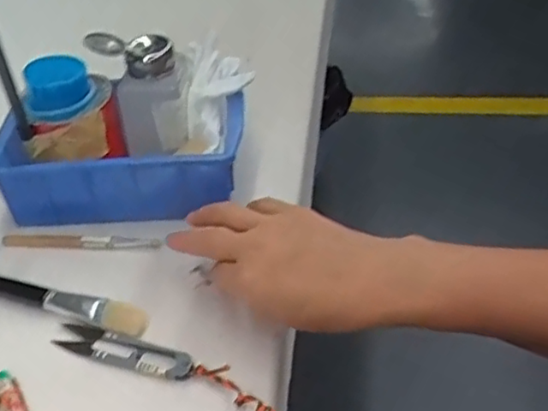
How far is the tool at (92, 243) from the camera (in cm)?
49.8
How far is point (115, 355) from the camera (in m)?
0.411
